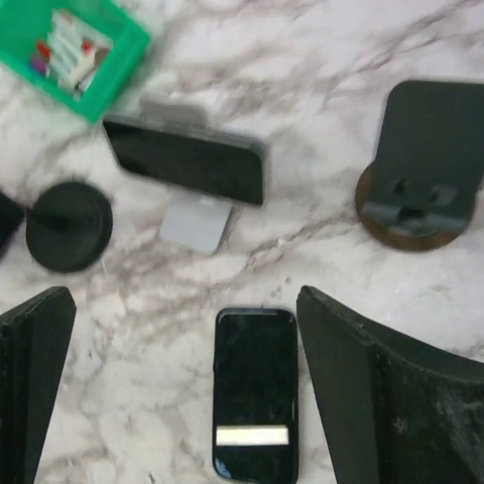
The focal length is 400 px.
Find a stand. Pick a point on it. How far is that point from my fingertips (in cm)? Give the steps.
Where the fingertips would meet: pixel (183, 296), depth ≈ 14.9 cm
Stand: pixel (415, 194), depth ≈ 27.5 cm
Forward = object depth − fingertip depth = 27.5 − 14.9 = 12.6 cm
Right of the fingertips ≈ 15.8 cm
Down from the fingertips ≈ -5.5 cm
Total distance = √(forward² + right² + down²) = √(12.6² + 15.8² + (-5.5)²) = 20.9 cm
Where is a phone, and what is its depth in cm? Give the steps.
Position in the image: (254, 433)
Opposite edges: (213, 395), (296, 395)
Size in pixels = 296 − 213 = 83 px
Real size ≈ 7.5 cm
Distance from the camera = focal length × real size ÷ size in pixels = 400 × 7.5 ÷ 83 = 36.1 cm
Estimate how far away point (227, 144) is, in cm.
28.7
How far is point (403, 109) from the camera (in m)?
0.244
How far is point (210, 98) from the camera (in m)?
0.429
